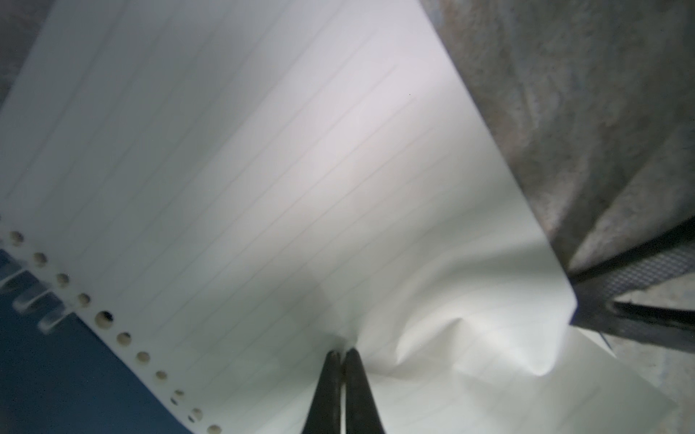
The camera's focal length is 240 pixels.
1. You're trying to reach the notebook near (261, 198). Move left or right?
Left
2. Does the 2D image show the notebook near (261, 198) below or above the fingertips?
Above
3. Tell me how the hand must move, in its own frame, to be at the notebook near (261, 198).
2.6 centimetres left / 5.9 centimetres up / 0.9 centimetres forward
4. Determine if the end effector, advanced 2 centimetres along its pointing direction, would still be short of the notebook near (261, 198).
No
